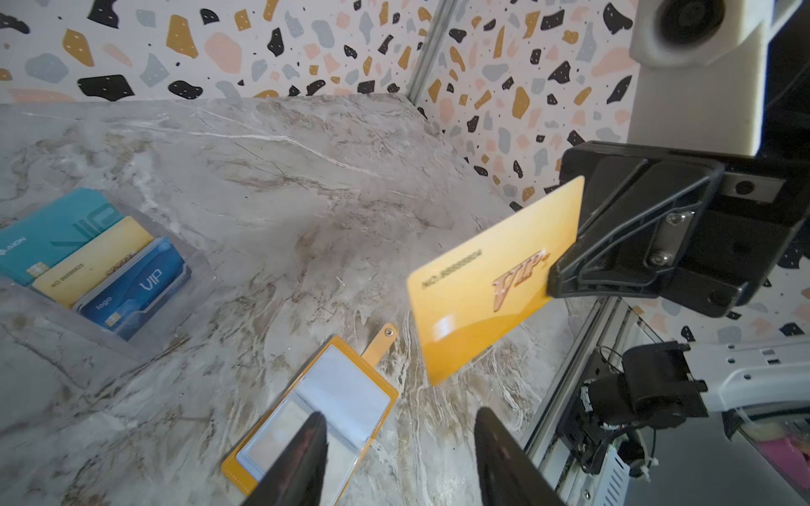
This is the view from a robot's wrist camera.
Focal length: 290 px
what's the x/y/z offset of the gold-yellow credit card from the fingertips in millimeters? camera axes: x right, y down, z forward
[34, -44, 14]

